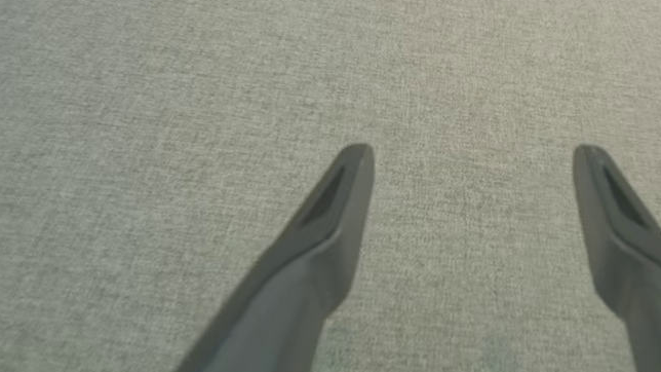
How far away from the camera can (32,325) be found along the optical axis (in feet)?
0.50

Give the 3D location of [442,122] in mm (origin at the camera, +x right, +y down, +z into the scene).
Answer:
(42, -23, 185)

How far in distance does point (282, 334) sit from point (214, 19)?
176mm

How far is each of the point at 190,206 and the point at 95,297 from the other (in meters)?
0.03

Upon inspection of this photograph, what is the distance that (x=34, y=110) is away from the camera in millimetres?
193

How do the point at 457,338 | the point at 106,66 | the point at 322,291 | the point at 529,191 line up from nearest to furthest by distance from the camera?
the point at 322,291 < the point at 457,338 < the point at 529,191 < the point at 106,66

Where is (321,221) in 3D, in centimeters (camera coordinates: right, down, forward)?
(-0.1, 0.6, 9.0)

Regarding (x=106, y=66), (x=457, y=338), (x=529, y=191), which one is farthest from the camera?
(x=106, y=66)

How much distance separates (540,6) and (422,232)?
0.15 metres

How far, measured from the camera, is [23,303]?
155mm

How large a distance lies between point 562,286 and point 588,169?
0.07m

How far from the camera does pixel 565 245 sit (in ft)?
0.51

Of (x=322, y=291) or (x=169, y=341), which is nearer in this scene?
(x=322, y=291)

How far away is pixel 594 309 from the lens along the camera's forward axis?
0.468 feet

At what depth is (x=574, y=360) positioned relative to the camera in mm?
136

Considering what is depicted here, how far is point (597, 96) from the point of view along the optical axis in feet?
0.63

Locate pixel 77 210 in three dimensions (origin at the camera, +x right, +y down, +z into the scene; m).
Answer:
(-0.073, 0.007, 0.170)

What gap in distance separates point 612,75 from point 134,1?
8.26 inches

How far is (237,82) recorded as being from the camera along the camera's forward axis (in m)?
0.20

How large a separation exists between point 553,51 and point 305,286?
0.18 meters

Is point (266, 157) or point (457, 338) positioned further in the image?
point (266, 157)

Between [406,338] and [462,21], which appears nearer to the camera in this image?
[406,338]

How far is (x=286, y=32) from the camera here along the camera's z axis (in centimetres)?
21.6
